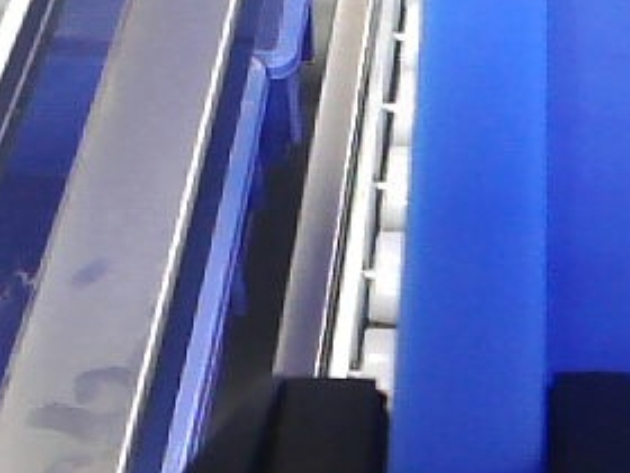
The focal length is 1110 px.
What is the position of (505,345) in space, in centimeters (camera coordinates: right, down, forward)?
(1.7, 1.0, 10.2)

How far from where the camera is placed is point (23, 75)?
0.388 m

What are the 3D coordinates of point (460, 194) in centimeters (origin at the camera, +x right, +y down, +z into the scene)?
(1.5, -0.4, 11.1)

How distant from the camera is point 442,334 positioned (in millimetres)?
103

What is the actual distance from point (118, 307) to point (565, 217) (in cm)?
13.1

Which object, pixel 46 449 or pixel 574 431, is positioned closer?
pixel 574 431

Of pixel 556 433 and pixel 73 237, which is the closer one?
pixel 556 433

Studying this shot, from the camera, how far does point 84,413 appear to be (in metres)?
0.323

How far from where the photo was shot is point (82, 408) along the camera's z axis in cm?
32.4

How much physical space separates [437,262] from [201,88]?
26.4 cm

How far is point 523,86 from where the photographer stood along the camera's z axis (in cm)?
11.4

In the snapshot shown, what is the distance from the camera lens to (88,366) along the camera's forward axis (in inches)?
12.92

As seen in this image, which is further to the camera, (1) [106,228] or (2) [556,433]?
(1) [106,228]

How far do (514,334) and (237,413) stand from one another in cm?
2.6

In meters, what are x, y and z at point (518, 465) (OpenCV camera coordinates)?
(0.018, 0.020, 0.097)

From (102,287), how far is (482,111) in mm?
239

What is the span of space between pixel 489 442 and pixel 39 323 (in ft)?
0.838

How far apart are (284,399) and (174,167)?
247mm

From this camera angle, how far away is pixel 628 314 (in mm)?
288

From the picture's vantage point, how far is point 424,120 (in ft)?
0.375

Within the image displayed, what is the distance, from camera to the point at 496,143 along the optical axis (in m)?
0.112
